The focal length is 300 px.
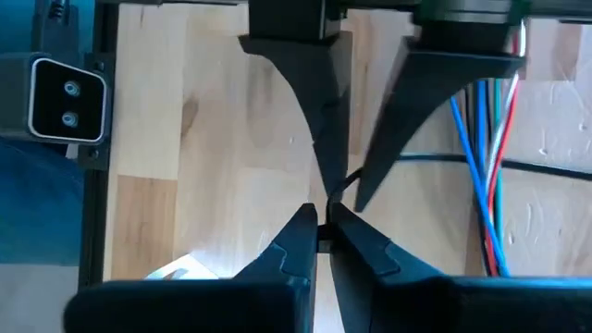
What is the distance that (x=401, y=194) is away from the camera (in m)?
0.169

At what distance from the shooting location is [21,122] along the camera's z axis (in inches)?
6.05

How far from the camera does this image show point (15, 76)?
0.506 feet

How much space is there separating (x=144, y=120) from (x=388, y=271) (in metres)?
0.191

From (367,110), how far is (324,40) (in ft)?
0.302

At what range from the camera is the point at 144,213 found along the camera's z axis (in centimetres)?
20.0

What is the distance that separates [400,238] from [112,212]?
189 millimetres

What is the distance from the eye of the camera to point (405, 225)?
6.65 inches

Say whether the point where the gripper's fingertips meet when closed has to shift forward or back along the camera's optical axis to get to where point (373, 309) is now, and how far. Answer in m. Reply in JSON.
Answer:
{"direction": "back", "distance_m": 0.049}

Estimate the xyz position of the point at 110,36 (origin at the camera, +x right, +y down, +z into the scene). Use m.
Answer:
(-0.127, -0.090, 0.204)

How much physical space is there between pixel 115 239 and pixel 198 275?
0.069m

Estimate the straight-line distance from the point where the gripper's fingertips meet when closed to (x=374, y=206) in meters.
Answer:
0.072

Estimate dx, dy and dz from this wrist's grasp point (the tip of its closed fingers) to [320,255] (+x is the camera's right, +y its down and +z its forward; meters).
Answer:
(0.004, 0.034, 0.070)

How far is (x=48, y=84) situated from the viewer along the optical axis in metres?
0.161

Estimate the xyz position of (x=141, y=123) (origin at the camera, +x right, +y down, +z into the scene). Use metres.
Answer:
(-0.103, -0.029, 0.200)

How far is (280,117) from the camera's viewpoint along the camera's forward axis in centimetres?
18.2

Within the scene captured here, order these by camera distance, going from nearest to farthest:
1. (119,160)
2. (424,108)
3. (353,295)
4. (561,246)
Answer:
(353,295) → (424,108) → (561,246) → (119,160)

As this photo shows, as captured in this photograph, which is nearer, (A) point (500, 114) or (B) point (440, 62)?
(B) point (440, 62)

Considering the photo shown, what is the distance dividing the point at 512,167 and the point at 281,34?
144mm

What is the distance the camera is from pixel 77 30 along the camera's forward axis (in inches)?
7.43

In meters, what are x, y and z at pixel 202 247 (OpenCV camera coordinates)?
(-0.061, 0.052, 0.193)

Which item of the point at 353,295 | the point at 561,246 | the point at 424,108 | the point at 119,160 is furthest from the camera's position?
the point at 119,160

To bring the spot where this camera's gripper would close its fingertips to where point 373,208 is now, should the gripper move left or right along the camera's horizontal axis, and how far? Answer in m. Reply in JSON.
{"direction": "right", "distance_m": 0.034}

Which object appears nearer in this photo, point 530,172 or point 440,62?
point 440,62

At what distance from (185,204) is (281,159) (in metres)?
0.071

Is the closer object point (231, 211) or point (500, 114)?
point (500, 114)

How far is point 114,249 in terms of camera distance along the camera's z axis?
0.205 metres
